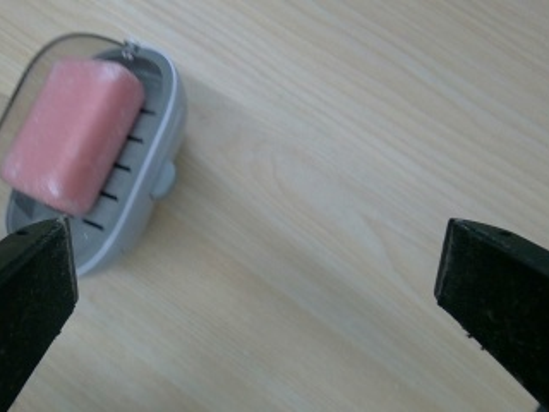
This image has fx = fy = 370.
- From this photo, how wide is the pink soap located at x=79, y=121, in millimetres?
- 48 mm
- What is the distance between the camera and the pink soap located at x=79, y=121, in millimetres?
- 179 mm
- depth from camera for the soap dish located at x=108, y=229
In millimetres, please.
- 183 mm
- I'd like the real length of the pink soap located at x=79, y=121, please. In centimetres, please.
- 7 cm
